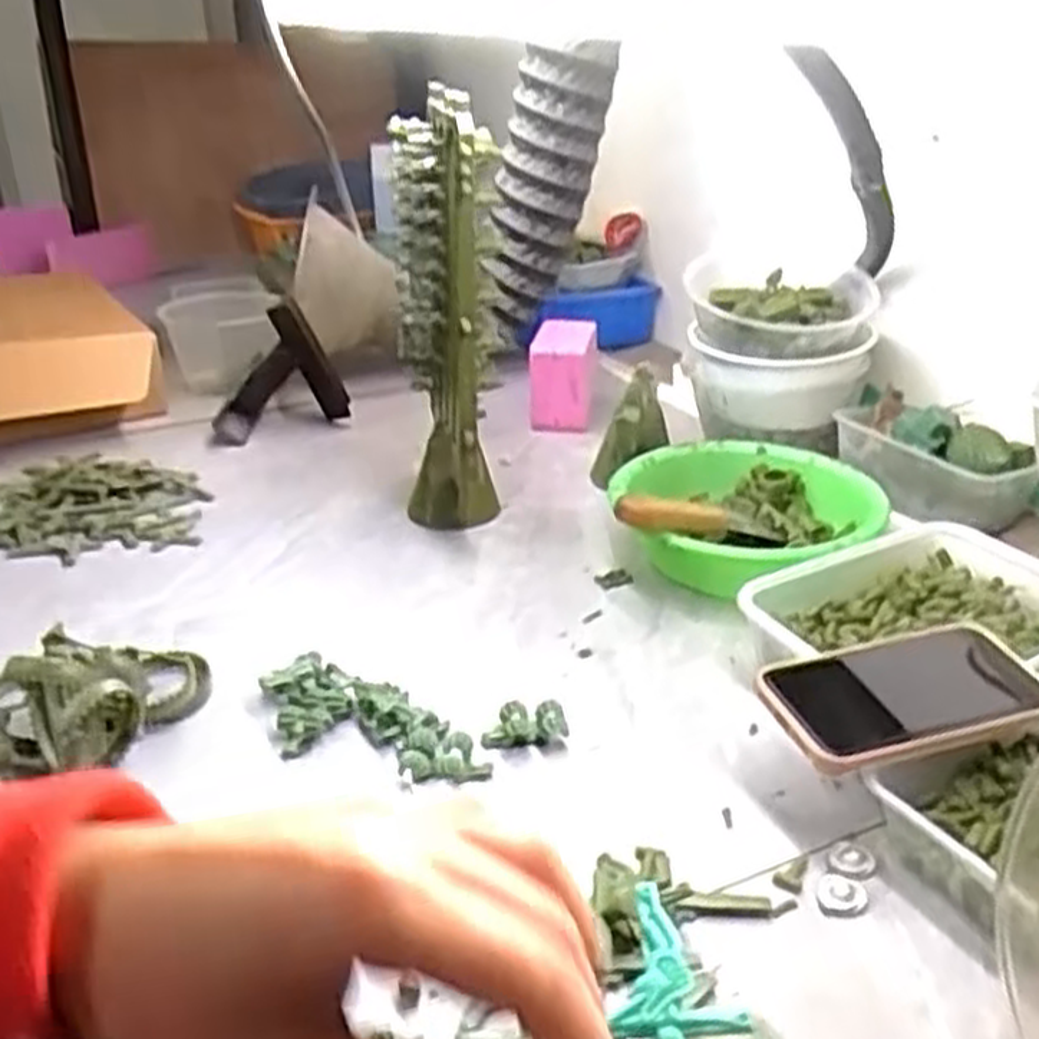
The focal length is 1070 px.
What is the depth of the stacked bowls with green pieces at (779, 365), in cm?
98.3
